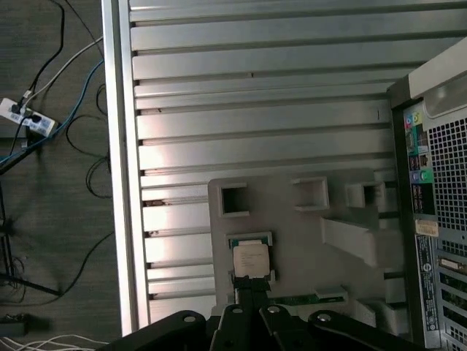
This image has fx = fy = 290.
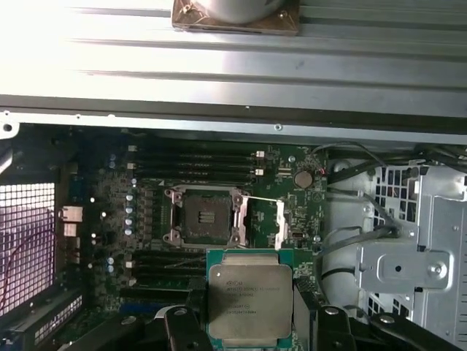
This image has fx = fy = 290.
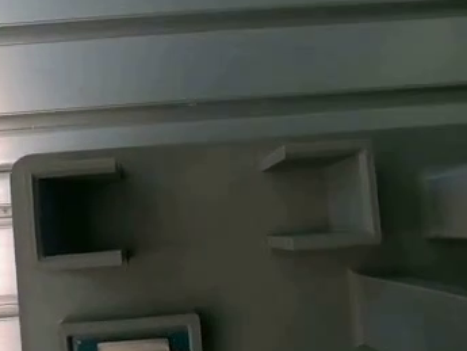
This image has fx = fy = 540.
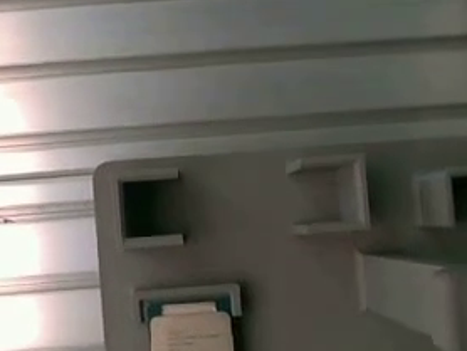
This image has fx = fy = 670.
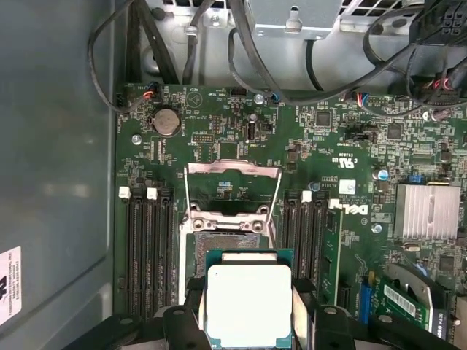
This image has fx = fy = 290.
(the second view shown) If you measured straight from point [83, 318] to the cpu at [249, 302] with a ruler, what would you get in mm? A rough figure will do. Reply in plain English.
Just about 274 millimetres.

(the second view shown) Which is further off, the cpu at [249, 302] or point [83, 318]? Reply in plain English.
I'd go with point [83, 318].

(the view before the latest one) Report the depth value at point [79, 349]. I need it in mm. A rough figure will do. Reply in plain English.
362 millimetres, roughly.

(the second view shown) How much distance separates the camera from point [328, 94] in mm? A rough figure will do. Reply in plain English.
371 millimetres from the camera.

